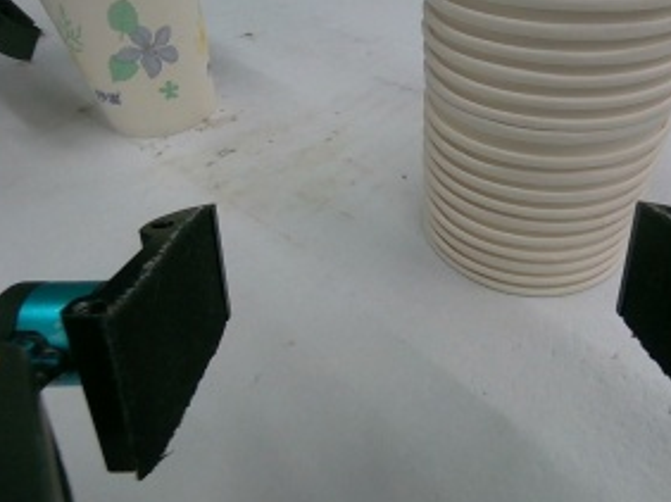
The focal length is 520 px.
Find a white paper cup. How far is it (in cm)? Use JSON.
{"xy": [129, 22], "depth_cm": 20.7}
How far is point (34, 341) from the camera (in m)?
0.074
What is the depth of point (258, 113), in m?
0.259
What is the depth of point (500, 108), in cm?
12.9
